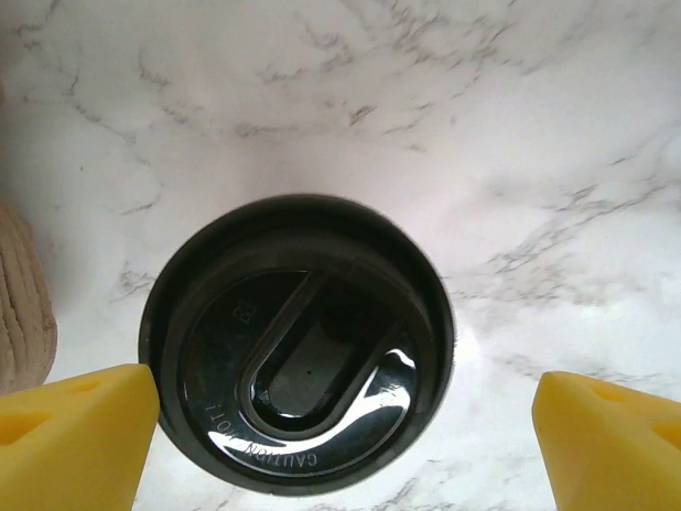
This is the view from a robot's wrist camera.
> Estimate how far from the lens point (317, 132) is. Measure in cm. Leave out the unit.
21.7
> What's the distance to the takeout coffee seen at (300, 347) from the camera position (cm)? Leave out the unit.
10.8
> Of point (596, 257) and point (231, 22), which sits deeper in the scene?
point (596, 257)
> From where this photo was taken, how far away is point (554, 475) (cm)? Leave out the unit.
8.7
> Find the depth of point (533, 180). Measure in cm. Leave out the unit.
23.3
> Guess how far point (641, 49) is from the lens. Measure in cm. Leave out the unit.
22.6
